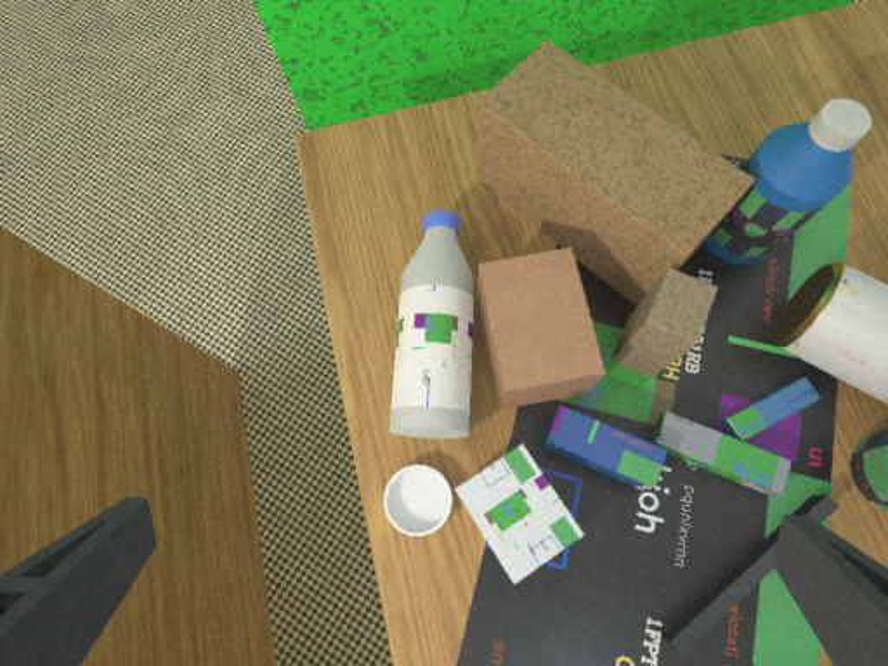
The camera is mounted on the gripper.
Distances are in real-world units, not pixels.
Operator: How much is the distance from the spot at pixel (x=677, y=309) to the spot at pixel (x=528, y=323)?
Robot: 9.8 cm
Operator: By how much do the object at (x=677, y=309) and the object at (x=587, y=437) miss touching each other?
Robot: 5.7 cm
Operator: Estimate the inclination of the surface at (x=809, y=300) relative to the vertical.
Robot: 0°
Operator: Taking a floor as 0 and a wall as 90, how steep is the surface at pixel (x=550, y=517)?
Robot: 0°
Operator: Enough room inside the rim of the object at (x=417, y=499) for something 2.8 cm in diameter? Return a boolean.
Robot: true
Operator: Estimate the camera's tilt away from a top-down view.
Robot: 18°
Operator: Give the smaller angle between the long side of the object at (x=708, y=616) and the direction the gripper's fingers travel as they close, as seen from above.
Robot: 39°
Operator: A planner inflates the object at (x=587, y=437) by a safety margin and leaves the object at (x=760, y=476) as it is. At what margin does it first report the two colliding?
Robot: 0.5 cm
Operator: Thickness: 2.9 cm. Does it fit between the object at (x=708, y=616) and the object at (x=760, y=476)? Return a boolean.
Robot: false
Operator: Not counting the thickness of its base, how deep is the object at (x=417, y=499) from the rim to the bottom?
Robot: 1.1 cm
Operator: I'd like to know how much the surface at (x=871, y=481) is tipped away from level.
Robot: 83°
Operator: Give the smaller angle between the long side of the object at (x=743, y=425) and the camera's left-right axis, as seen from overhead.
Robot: 26°
